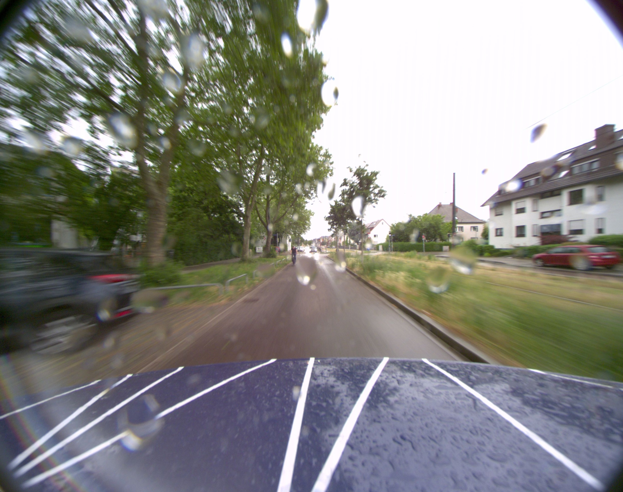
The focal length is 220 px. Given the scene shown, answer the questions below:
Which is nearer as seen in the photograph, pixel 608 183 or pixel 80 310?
pixel 80 310

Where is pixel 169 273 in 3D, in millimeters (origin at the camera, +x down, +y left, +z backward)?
(888, 5117, -7836)

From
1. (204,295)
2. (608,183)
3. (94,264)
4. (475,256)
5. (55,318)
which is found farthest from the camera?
(475,256)

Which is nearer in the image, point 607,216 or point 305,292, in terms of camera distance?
point 305,292

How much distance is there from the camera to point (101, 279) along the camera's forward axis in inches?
134

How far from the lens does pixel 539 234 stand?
23.8 m

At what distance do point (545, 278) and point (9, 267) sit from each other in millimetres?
16775

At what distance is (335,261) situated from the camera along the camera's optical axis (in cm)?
2134

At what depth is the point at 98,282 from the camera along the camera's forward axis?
11.0 feet

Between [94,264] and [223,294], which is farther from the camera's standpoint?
[223,294]

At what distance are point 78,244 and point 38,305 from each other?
21752 mm

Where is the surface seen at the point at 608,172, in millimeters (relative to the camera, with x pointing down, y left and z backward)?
(-6252, -24450, -18108)

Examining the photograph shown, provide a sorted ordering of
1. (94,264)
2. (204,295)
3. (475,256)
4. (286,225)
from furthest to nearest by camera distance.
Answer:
(286,225) → (475,256) → (204,295) → (94,264)

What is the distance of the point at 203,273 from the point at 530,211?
32954mm

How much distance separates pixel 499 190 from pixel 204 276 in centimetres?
3651

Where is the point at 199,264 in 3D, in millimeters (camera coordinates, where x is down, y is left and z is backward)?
(1250, 9079, -17471)

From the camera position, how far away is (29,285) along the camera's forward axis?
3.07 meters

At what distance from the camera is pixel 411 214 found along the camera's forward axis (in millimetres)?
47932

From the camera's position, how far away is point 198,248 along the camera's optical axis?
17.6 metres

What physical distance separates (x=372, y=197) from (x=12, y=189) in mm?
14514

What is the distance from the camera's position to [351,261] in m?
18.3

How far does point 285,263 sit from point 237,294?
42.2 feet

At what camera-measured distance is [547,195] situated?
2369cm
